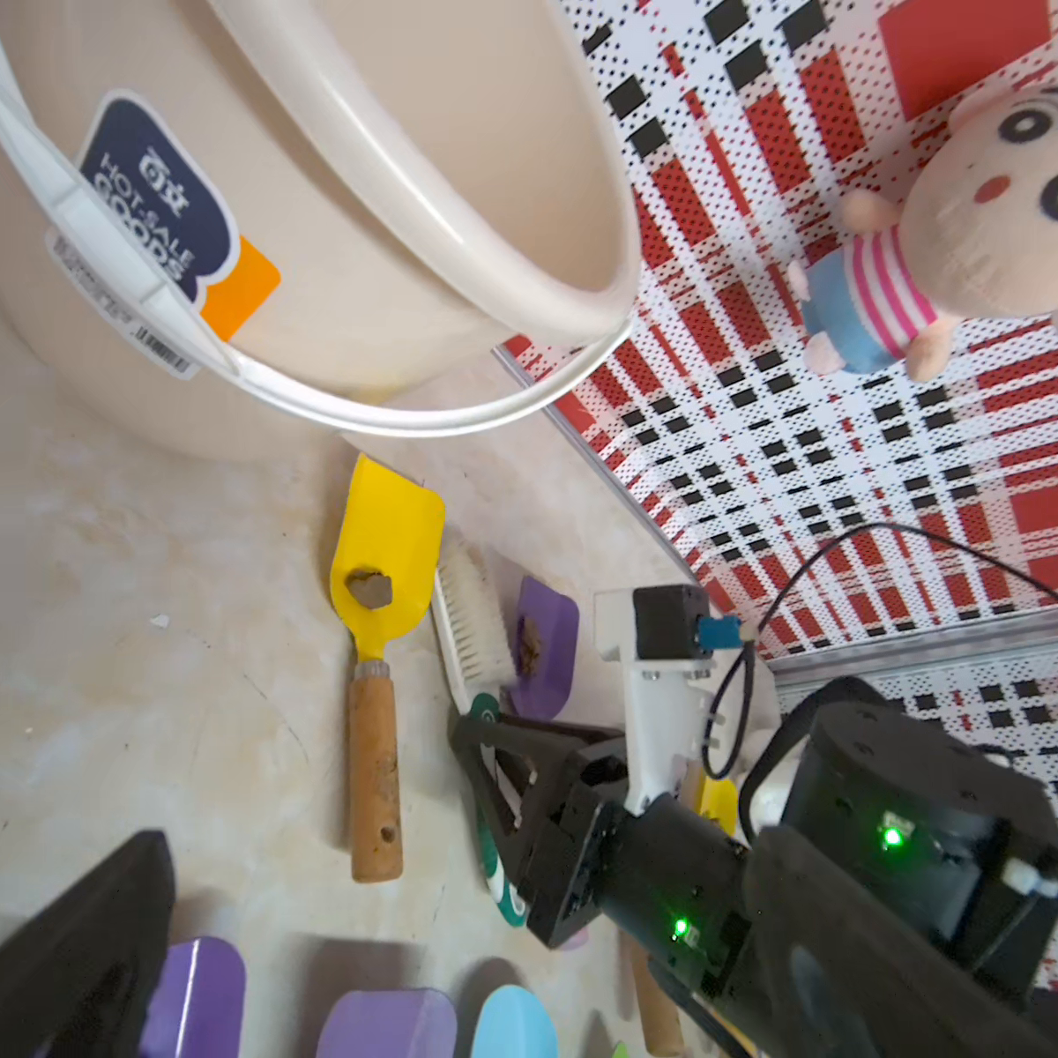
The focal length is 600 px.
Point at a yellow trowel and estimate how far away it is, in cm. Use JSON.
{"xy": [392, 516], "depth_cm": 33.6}
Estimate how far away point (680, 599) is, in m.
0.271
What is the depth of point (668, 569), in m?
0.663
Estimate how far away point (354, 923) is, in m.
0.263
